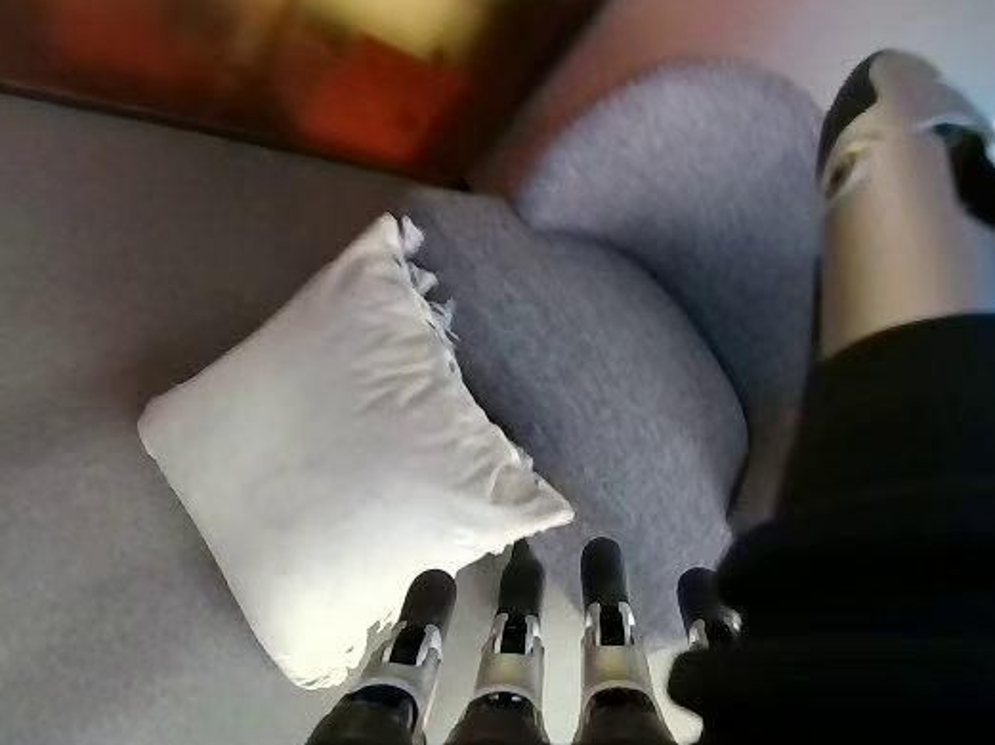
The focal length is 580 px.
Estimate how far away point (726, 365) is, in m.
1.109
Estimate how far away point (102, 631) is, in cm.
58.9
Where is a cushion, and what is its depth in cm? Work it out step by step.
Position in the image: (338, 468)
Edges: (214, 553), (460, 379)
Size in the image = √((460 - 214)² + (553 - 379)²) = 301 px
True size ≈ 32.5 cm
Depth = focal length × true size / size in the image = 580 × 32.5 / 301 = 62.6 cm
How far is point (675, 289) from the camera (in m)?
1.118
